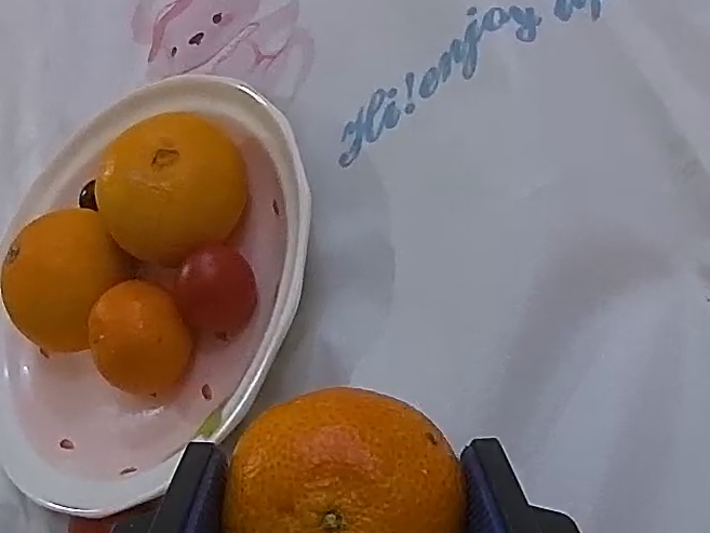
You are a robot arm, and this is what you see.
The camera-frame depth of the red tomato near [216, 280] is twenty-four centimetres.
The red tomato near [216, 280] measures three centimetres across.
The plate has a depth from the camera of twenty-seven centimetres.
